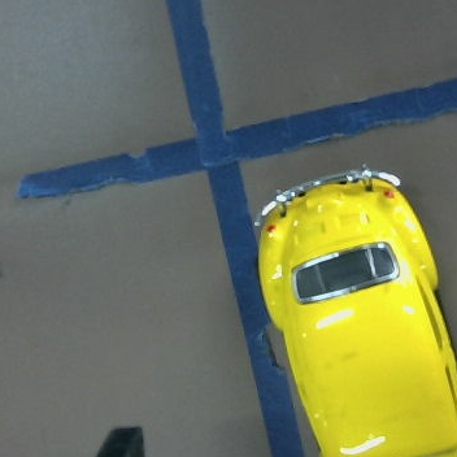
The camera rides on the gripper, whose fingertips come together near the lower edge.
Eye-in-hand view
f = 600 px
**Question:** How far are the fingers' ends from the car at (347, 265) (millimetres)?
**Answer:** 47mm

